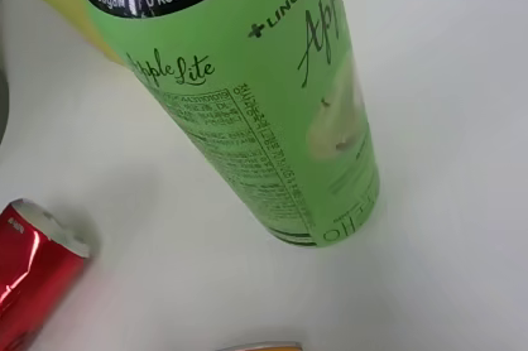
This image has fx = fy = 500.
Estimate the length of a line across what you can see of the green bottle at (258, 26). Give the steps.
Physical span ≈ 6.2 cm
Edges: (118, 57), (343, 9)
Span in pixels = √((343 - 118)² + (57 - 9)²) = 230 px
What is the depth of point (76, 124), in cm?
34.0
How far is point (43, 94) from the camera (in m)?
0.36
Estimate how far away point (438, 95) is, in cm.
25.0
